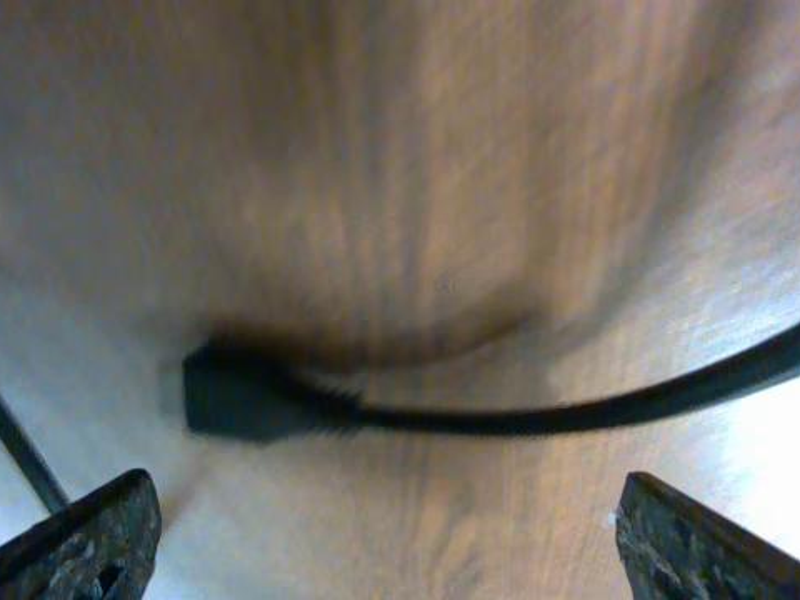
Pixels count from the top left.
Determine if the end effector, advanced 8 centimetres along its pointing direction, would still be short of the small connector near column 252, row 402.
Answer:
no
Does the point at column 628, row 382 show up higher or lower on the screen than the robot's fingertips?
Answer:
higher
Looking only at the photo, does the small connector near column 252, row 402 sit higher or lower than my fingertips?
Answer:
higher
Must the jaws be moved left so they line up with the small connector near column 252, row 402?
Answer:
yes
